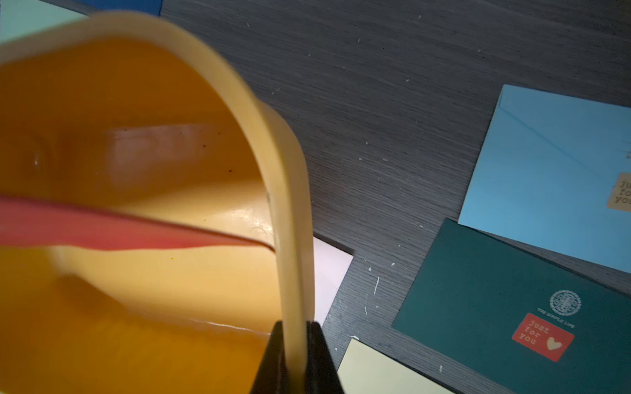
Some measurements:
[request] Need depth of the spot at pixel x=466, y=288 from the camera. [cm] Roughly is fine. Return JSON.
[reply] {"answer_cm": 21}
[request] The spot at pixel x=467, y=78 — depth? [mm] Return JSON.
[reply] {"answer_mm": 195}
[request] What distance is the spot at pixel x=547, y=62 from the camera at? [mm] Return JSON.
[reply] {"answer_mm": 186}
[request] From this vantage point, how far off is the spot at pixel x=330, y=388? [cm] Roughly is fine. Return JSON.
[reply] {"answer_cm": 6}
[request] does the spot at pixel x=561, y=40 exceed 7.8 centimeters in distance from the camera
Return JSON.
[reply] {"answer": true}
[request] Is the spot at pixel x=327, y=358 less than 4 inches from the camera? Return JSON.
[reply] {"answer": true}
